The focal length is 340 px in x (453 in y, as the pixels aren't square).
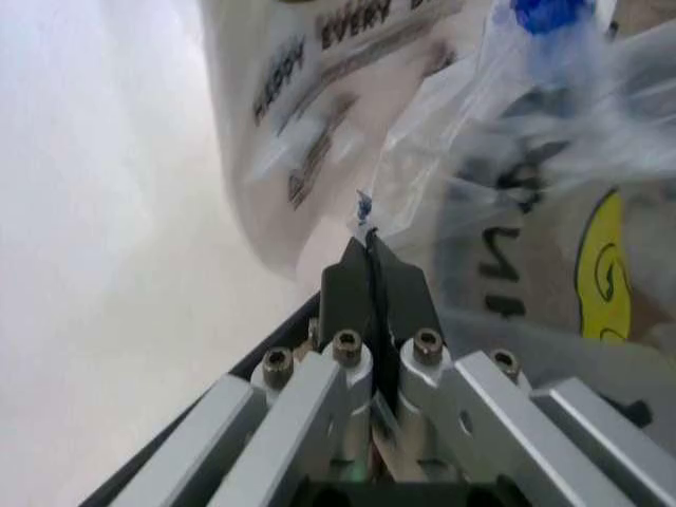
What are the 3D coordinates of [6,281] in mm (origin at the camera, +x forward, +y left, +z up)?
(270, 265, -16)

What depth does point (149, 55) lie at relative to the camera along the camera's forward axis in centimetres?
25.1

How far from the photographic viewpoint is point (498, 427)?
0.219ft

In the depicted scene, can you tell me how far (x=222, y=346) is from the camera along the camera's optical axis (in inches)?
17.08

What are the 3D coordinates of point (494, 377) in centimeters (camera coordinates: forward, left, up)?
(7.5, -3.4, -2.0)

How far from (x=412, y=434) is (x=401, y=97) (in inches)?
12.00

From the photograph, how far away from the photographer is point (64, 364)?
0.329 meters

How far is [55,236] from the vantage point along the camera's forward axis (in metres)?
0.273

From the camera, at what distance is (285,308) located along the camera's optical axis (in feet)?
1.537

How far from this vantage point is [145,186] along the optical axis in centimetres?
29.3

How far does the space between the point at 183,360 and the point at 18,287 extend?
171 mm

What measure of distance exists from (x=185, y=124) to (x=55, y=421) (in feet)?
0.921

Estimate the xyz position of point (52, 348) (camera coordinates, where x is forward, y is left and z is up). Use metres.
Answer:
(0.315, 0.267, -0.066)

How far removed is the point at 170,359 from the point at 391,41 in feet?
1.153

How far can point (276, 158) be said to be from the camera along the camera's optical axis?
0.290 m

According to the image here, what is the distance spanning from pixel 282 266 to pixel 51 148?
18.5 centimetres

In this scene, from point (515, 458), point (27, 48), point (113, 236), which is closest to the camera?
point (515, 458)

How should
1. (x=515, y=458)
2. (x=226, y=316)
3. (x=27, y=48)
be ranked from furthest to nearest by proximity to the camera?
(x=226, y=316)
(x=27, y=48)
(x=515, y=458)

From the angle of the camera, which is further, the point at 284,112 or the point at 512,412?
the point at 284,112

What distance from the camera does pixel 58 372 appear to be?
329 millimetres

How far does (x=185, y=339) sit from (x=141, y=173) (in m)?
0.167

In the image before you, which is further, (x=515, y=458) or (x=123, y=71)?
(x=123, y=71)
